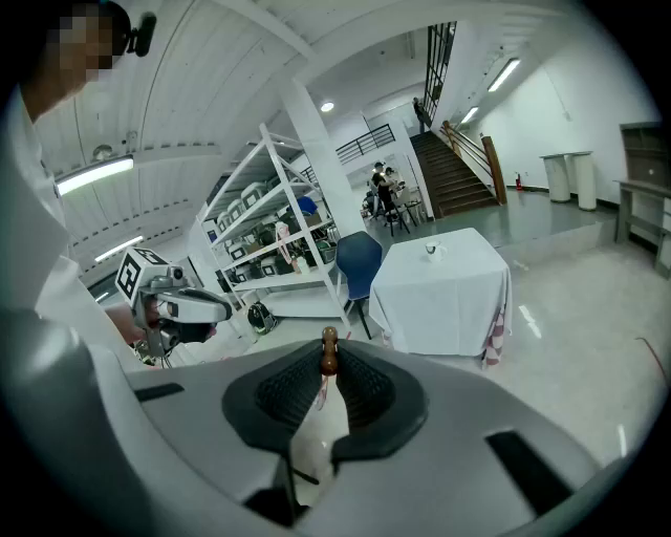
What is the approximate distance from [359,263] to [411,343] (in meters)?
0.841

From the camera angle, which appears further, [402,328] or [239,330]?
[239,330]

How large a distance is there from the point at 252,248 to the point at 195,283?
422.0 cm

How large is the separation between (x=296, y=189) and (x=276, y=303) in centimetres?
178.9

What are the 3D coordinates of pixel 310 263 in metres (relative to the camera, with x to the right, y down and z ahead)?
(-0.273, -0.018, 1.766)

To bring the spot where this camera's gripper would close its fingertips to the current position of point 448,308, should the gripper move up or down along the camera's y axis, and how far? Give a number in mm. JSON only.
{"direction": "down", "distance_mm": 152}

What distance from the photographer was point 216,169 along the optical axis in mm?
2268

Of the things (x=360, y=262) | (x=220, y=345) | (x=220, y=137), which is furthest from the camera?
(x=220, y=345)

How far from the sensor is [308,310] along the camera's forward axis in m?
1.860

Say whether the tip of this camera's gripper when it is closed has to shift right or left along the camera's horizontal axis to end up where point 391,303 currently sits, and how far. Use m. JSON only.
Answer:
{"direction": "right", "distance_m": 0.297}

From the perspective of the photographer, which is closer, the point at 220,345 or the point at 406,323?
the point at 406,323

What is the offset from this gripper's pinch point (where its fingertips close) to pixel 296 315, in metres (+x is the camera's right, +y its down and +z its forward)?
(-0.474, 0.563, 1.771)

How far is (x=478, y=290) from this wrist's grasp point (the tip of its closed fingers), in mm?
748

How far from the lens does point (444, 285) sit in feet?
1.990

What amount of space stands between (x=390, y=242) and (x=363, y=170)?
5020 millimetres

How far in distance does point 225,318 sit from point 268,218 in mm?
2328

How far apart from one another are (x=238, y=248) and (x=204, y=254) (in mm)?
3101

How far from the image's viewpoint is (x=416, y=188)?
3.081 m

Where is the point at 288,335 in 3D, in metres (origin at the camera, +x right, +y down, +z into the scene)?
(-0.575, 0.868, 1.835)

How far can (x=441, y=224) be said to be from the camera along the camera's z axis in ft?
7.985

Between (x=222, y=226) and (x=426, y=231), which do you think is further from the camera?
(x=426, y=231)

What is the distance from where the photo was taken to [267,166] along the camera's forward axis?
1.477 meters

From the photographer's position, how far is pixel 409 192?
253.5cm

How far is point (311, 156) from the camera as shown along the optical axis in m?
1.411

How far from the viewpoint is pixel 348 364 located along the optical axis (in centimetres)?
9.1

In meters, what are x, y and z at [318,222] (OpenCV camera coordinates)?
(-0.165, -0.414, 1.508)

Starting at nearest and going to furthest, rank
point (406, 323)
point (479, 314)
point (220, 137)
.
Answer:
1. point (479, 314)
2. point (406, 323)
3. point (220, 137)
